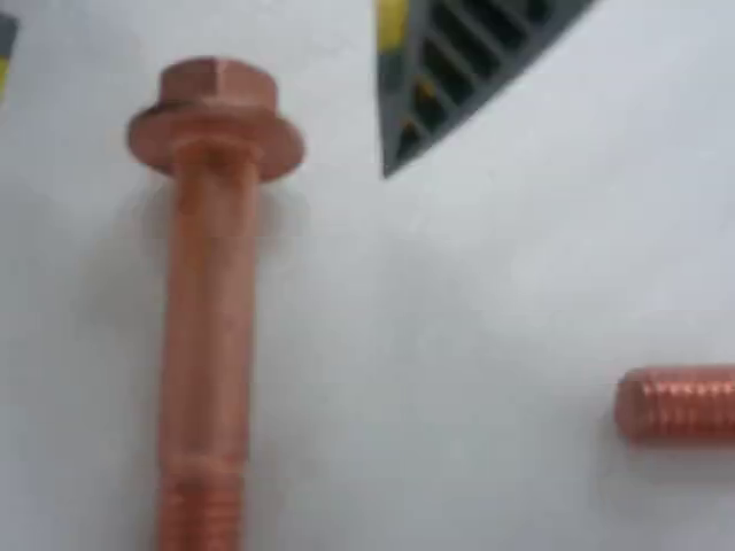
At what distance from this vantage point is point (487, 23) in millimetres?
70

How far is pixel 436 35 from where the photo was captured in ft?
0.239

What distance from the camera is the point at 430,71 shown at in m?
0.078

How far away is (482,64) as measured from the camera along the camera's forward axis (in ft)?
0.241

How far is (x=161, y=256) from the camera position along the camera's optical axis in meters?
0.150

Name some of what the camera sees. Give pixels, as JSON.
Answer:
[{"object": "copper bolt", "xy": [214, 310]}]

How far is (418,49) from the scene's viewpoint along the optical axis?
76 mm

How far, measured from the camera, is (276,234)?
0.472 ft

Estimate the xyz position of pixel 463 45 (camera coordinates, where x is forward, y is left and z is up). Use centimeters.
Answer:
(7.3, -1.5, 3.1)

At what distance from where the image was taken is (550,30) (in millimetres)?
67
